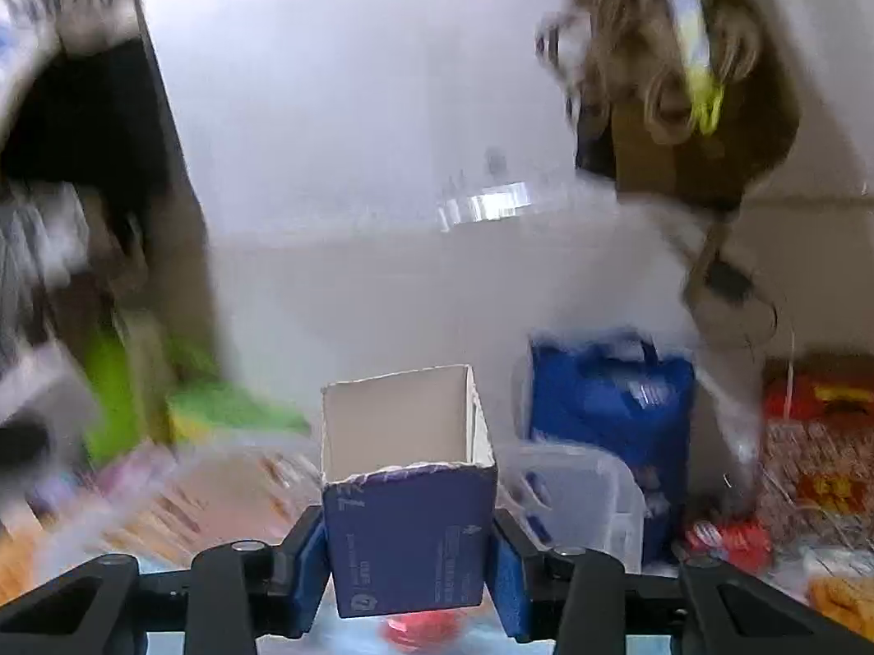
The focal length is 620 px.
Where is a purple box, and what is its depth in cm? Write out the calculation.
Position in the image: (407, 449)
Endpoints: (323, 499), (496, 482)
Size in pixels = √((496 − 323)² + (499 − 482)²) = 174 px
Real size ≈ 3.3 cm
Distance = focal length × real size ÷ size in pixels = 620 × 3.3 ÷ 174 = 11.8 cm
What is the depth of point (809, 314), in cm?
76.7
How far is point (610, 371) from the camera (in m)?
0.86
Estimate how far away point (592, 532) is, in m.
0.32
